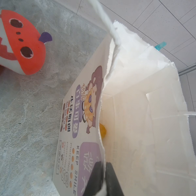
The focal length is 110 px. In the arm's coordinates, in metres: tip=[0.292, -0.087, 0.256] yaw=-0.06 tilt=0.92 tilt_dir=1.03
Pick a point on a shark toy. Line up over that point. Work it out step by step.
Shark toy: pixel (1, 42)
Where the gripper would land: (84, 160)
Gap right in the picture ~ -0.133 m
Gap up in the picture ~ 0.190 m
Picture right, in the arm's axes = (cos(yaw), sin(yaw)) = (cos(-0.06), sin(-0.06)) = (0.998, -0.060)
Picture up, in the arm's axes = (-sin(yaw), cos(yaw)) = (0.060, 0.998)
Move = gap right * picture right + gap up * picture up = -0.133 * (0.998, -0.060) + 0.190 * (0.060, 0.998) = (-0.121, 0.198) m
New position = tip + move = (0.292, -0.087) + (-0.121, 0.198) = (0.171, 0.111) m
Distance to move = sqrt((-0.121)**2 + 0.198**2) = 0.232 m
Lined up before moving (within 0.02 m)? 0.232 >= 0.02, so no
